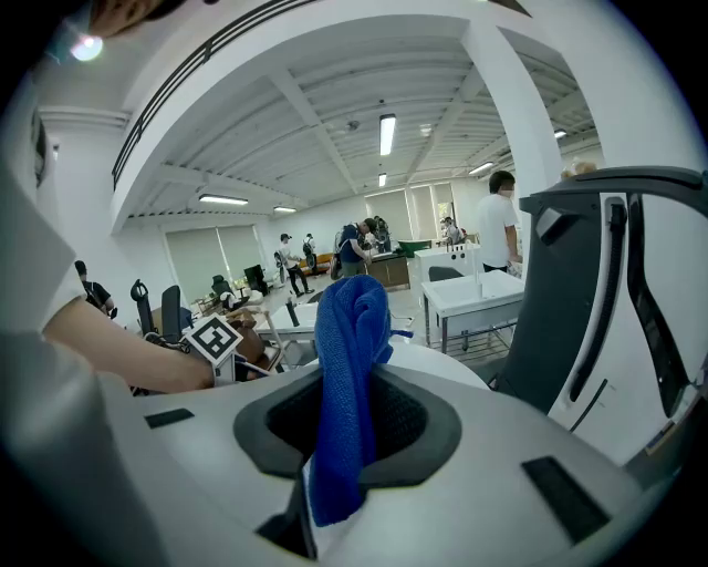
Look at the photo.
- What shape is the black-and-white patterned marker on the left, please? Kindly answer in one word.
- Square
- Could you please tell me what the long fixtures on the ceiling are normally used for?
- Lighting the room
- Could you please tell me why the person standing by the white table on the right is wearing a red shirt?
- The shirt that person is wearing is actually white, not red.
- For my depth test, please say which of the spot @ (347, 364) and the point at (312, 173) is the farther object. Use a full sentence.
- Between the spot @ (347, 364) and the point at (312, 173), the greater distance from the camera belongs to the point at (312, 173).
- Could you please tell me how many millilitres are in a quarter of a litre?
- 250 millilitres
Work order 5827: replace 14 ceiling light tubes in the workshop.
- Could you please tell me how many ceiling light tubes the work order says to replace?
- The work order says to replace 14 ceiling light tubes.
